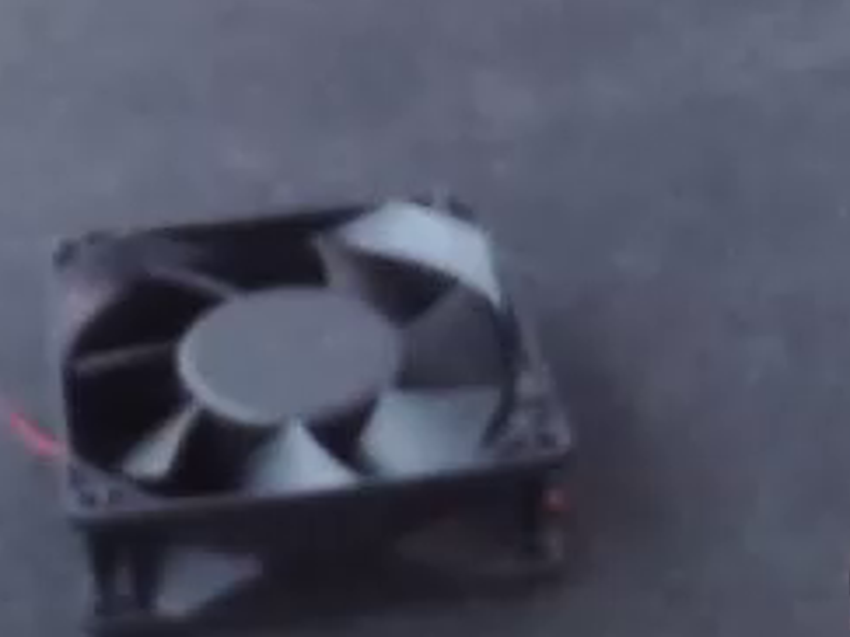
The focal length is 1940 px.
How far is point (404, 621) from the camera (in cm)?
35.4
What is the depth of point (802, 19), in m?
0.54
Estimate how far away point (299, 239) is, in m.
0.41
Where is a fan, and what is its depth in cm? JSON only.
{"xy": [309, 404], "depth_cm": 36.3}
